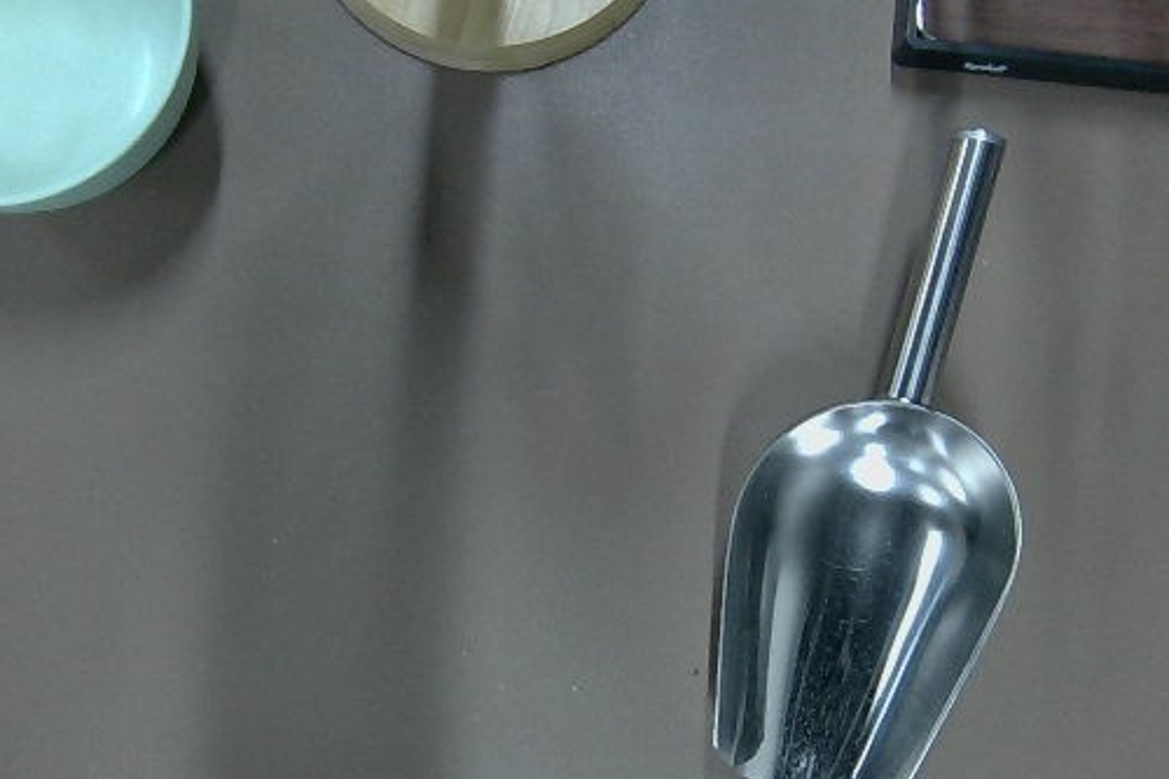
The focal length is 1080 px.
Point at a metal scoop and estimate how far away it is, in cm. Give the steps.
Location: (873, 548)
Edge pixels: (805, 424), (1018, 526)
Size in the image = √((1018 - 805)² + (526 - 424)²) = 236 px
Physical size ≈ 8.0 cm
Distance from the camera = focal length × physical size / size in the image = 1080 × 8.0 / 236 = 36.6 cm
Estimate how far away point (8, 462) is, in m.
0.408
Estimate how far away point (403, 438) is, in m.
0.410
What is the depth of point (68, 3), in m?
0.411
